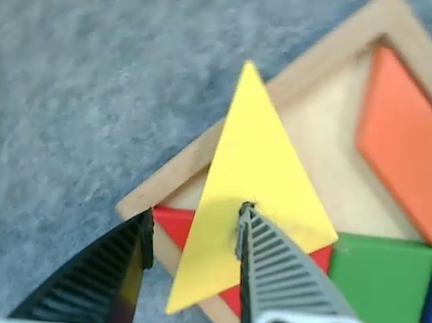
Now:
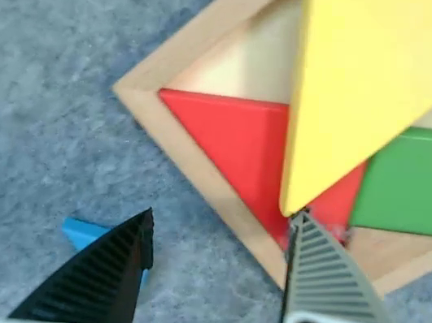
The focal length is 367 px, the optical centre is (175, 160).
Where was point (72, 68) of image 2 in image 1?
[85, 190]
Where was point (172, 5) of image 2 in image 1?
[163, 143]
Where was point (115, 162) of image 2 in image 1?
hidden
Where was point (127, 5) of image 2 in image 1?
[128, 144]
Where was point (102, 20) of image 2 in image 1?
[109, 155]
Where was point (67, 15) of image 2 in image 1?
[83, 152]
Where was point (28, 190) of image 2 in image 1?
hidden
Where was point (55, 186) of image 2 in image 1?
hidden
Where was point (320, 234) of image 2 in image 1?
on the gripper
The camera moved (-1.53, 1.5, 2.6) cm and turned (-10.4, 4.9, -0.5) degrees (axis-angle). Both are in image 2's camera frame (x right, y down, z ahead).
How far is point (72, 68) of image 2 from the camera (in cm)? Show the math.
Same point in image 1: (85, 190)
Lens distortion: small
Without the rotation = (85, 190) rotated by (10.4, -4.9, 0.5) degrees = (51, 122)
Disparity in y = 122 - 68 = 54 px
Pixels from centre = 122 - 160 = -38 px
Depth = (focal length · move down - pixels from centre · move ahead) / disparity = (367 · 1.5 - (-38) · 2.6) / 54 = (550.5 - (-98.8)) / 54 = 649.3 / 54 = 12.0 cm
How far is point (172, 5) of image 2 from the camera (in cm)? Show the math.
Same point in image 1: (163, 143)
Lens distortion: small
Without the rotation = (163, 143) rotated by (10.4, -4.9, 0.5) degrees = (131, 74)
Disparity in y = 74 - 5 = 69 px
Pixels from centre = 74 - 160 = -86 px
Depth = (focal length · move down - pixels from centre · move ahead) / disparity = (367 · 1.5 - (-86) · 2.6) / 69 = (550.5 - (-223.6)) / 69 = 774.1 / 69 = 11.2 cm
